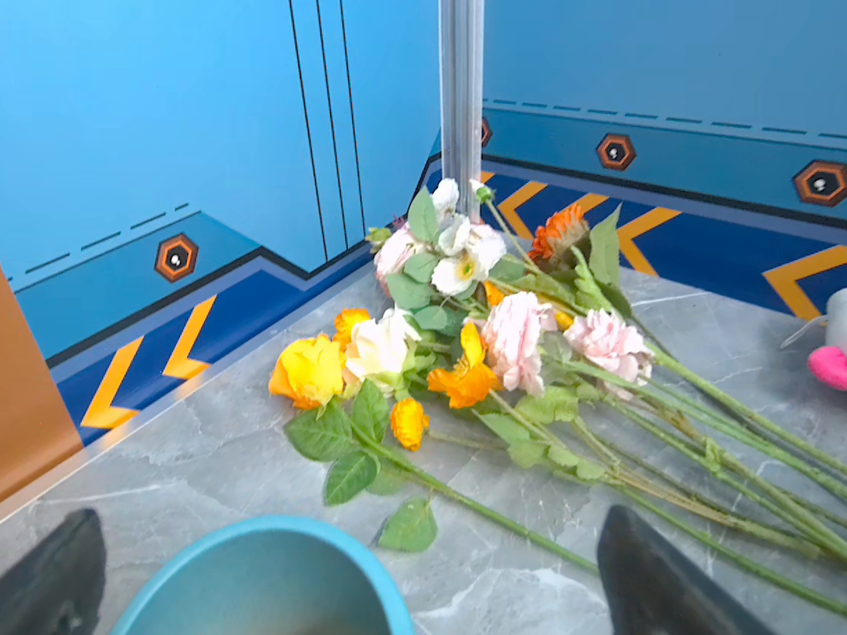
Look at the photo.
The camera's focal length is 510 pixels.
Q: Suppose a robot drags the blue vase a little to the right. Relative to the image, is that toward the centre or away from the centre?
A: Toward the centre
Q: Drawing a vertical divider line midway between the orange bloom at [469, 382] and the blue vase, which side of it is the blue vase on, left or right?
A: Left
Q: With a depth crop keeping only points farther than some threshold, which of the orange bloom or the blue vase could be kept while the other is removed?
A: The orange bloom
Q: Were the two exactly the same model, which would appear bigger in this gripper's view, the blue vase or the orange bloom?
A: The blue vase
